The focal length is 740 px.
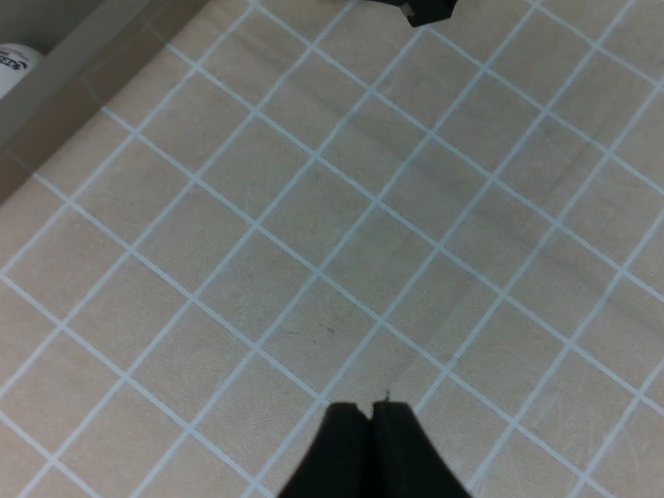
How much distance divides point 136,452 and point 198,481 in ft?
0.102

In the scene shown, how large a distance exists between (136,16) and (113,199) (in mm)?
101

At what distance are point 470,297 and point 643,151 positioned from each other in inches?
4.73

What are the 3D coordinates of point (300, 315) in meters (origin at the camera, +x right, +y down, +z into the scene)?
(-0.015, 0.032, 0.351)

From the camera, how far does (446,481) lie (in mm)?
89

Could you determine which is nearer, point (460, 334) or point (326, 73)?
point (460, 334)

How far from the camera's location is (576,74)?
1.277 feet

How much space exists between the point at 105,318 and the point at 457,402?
0.168m

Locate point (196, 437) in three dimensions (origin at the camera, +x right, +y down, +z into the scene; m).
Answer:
(-0.061, 0.085, 0.335)

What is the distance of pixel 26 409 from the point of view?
337mm

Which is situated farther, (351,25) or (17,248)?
(351,25)

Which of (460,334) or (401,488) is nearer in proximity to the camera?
(401,488)

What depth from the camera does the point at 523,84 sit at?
1.269 feet

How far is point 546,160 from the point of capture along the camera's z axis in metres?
0.376

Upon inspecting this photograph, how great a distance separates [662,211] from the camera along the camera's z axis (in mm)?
370

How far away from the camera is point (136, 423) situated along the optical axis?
336 mm

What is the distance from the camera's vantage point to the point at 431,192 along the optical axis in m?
0.369

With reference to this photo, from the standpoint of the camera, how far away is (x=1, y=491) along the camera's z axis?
32.8 centimetres

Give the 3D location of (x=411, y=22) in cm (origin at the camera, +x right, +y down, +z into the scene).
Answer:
(4.2, -11.8, 39.0)

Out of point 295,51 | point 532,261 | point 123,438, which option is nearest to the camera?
point 123,438

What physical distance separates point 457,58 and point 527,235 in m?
0.101

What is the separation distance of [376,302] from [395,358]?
28 millimetres

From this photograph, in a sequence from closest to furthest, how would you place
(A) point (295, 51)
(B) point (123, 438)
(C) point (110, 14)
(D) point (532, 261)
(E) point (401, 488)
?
(E) point (401, 488)
(C) point (110, 14)
(B) point (123, 438)
(D) point (532, 261)
(A) point (295, 51)
